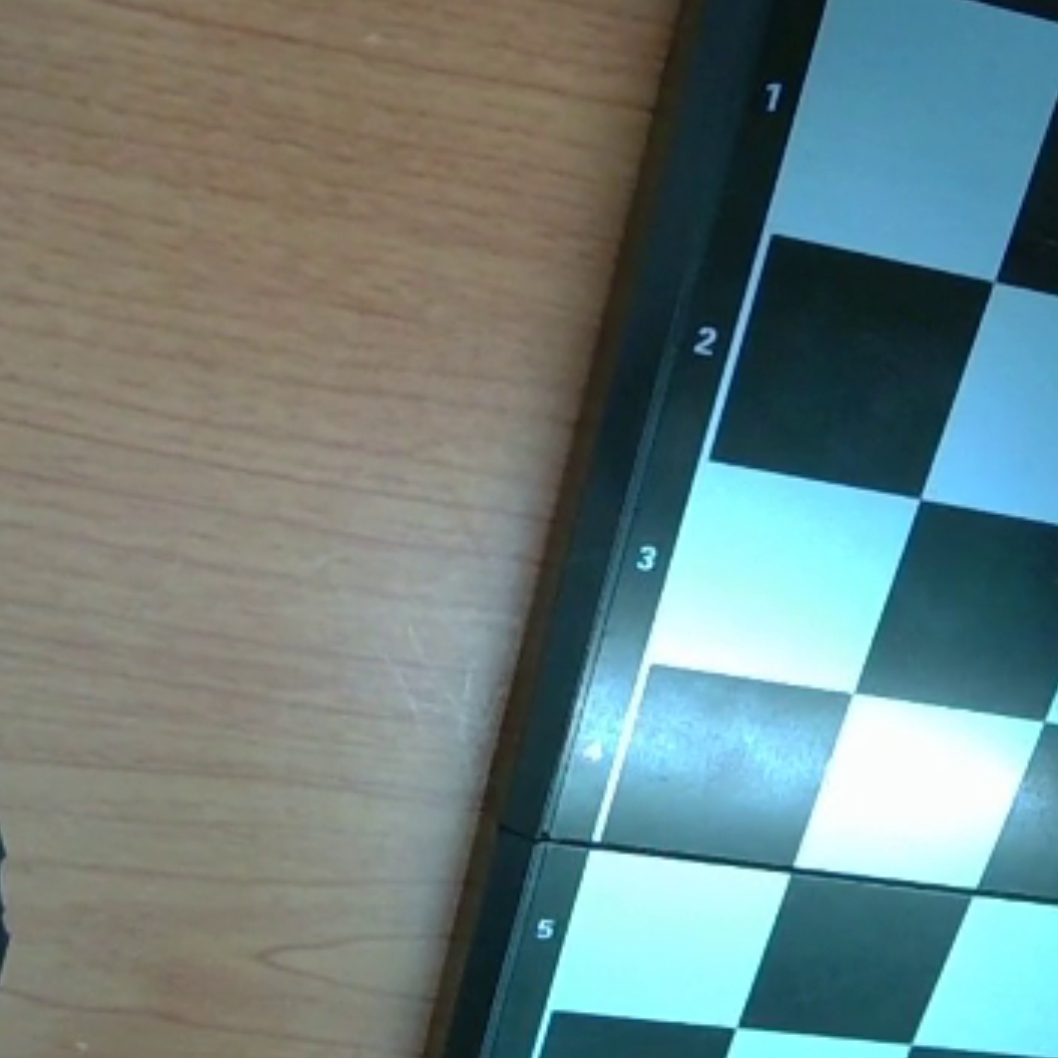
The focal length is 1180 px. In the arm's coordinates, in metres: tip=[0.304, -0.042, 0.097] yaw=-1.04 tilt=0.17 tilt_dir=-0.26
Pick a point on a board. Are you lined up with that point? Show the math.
Board: pixel (1044, 461)
Going straight down, the gripper lands at: (476, 492)
Gap right in the image ≈ 0.079 m
Gap up in the image ≈ 0.008 m
Image right, in the arm's axes = (cos(yaw), sin(yaw)) = (cos(-1.04), sin(-1.04)) = (0.506, -0.862)
Image up, in the arm's axes = (-sin(yaw), cos(yaw)) = (0.862, 0.506)
Move = gap right * image right + gap up * image up = 0.079 * (0.506, -0.862) + 0.008 * (0.862, 0.506) = (0.047, -0.064) m
Target = tip + move = (0.304, -0.042) + (0.047, -0.064) = (0.351, -0.106) m
Distance to move = sqrt(0.047^2 + (-0.064)^2) = 0.079 m
Lined up (within 0.02 m)? 0.079 >= 0.02, so no
